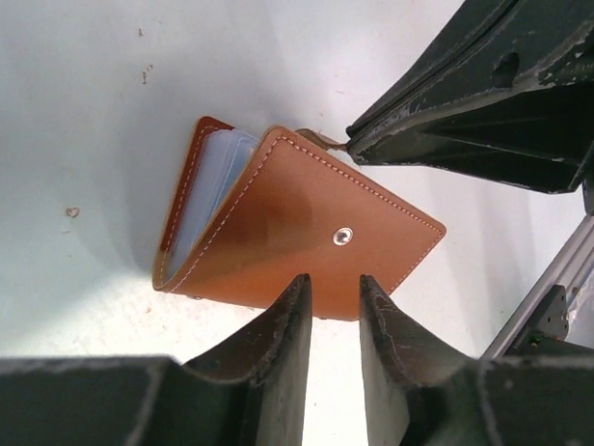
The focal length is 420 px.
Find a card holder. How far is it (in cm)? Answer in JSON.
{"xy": [304, 217], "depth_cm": 15.8}
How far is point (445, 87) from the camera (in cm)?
11.6
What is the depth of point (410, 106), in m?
0.129
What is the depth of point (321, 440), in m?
0.239
